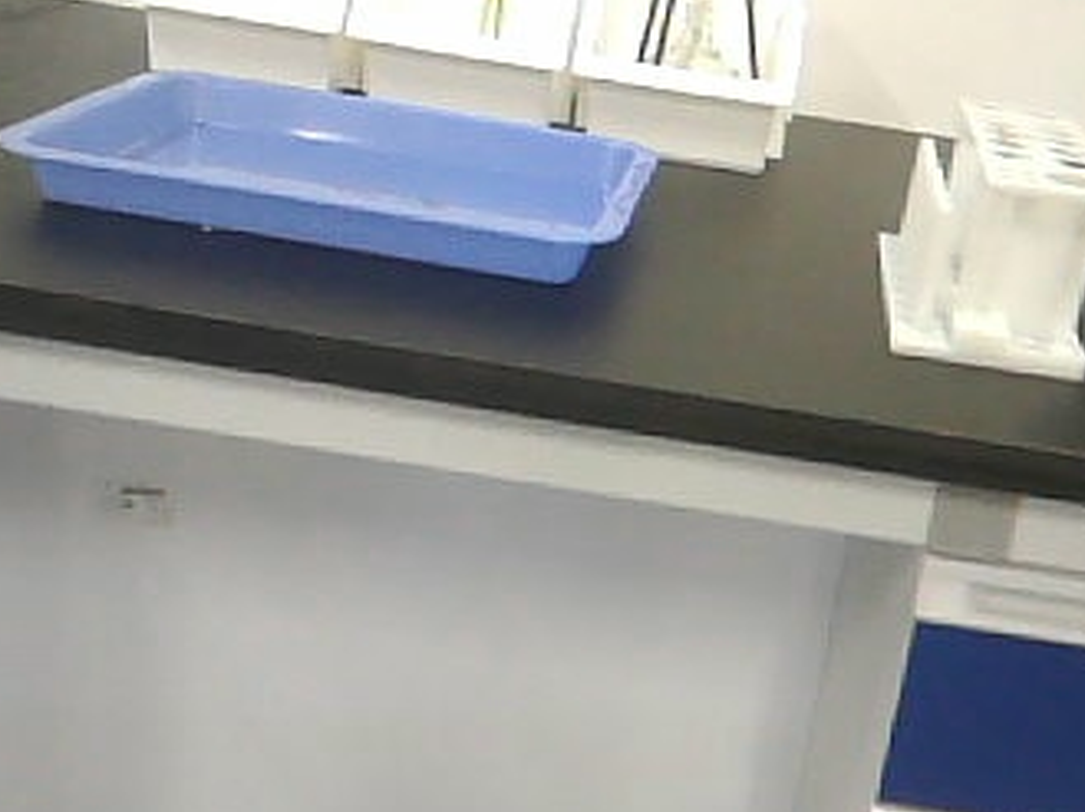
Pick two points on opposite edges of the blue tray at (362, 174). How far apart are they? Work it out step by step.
Actual span ≈ 32.8 cm
Edges: (27, 120), (626, 217)
Span in pixels = √((626 - 27)² + (217 - 120)²) = 607 px
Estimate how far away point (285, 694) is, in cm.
125.8
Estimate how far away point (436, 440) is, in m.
0.768
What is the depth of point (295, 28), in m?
1.139
